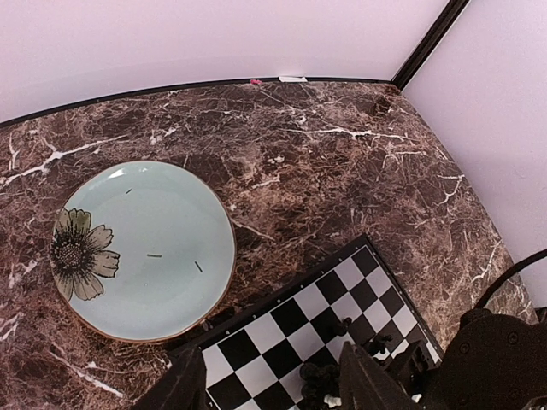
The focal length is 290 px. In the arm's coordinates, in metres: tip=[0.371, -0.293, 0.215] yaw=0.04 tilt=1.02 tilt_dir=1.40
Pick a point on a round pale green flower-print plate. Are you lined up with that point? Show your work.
Round pale green flower-print plate: pixel (143, 245)
Where the gripper would land, going straight down: (208, 367)
Offset right in the picture ≈ -0.078 m
Offset up in the picture ≈ 0.117 m
Picture right, in the arm's axes = (cos(yaw), sin(yaw)) = (cos(0.04), sin(0.04)) = (0.999, 0.040)
Picture up, in the arm's axes = (-sin(yaw), cos(yaw)) = (-0.040, 0.999)
Move = offset right * picture right + offset up * picture up = -0.078 * (0.999, 0.040) + 0.117 * (-0.040, 0.999) = (-0.083, 0.114) m
Target = tip + move = (0.371, -0.293) + (-0.083, 0.114) = (0.288, -0.179) m
Distance to move = sqrt((-0.083)^2 + 0.114^2) = 0.141 m
Lined up (within 0.02 m)? 0.141 >= 0.02, so no
